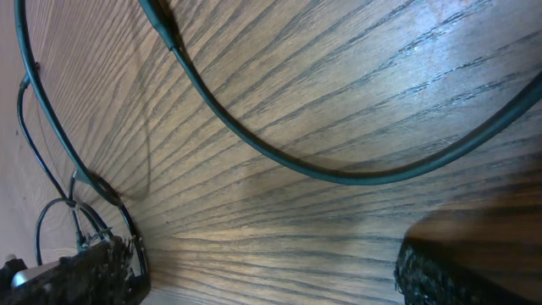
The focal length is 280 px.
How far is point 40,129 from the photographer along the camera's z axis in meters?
0.351

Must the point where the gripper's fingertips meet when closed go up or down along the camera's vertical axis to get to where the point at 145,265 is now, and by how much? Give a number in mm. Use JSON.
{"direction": "down", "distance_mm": 70}

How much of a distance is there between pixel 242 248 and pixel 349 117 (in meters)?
0.097

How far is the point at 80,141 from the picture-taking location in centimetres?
26.9

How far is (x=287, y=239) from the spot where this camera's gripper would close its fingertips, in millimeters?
35

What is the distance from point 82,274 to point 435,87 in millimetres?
105

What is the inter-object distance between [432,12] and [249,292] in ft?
0.519

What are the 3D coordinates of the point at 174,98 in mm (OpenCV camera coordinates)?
(-53, -29, 154)

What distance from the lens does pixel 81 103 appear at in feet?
0.788

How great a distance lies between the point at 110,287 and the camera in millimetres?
81

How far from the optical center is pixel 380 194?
0.094 metres

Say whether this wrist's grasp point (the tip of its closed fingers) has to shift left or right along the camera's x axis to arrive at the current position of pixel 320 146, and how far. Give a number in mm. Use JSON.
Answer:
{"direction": "right", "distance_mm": 20}

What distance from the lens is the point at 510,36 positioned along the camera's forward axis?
64 mm

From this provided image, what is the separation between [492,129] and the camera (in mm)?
70

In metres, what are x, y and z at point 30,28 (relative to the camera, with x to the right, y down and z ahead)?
(-0.234, -0.121, 0.268)

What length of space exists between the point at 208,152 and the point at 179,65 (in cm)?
4.8

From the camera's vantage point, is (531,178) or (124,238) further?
(124,238)

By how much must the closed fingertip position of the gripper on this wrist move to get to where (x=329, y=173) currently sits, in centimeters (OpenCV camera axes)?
(2.3, -2.6, 0.9)

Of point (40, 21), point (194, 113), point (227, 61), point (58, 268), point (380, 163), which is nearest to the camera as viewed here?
point (58, 268)

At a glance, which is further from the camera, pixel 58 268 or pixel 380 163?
pixel 380 163

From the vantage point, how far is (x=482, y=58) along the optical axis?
0.068 m

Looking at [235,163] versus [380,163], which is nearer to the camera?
[380,163]

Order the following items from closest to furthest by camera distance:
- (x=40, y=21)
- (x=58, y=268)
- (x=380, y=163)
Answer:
(x=58, y=268)
(x=380, y=163)
(x=40, y=21)

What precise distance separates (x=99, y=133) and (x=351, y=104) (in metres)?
0.224

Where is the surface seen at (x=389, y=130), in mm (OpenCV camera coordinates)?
(39, -7, 87)

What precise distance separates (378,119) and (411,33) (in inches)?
1.03

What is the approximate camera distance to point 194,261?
0.627 feet
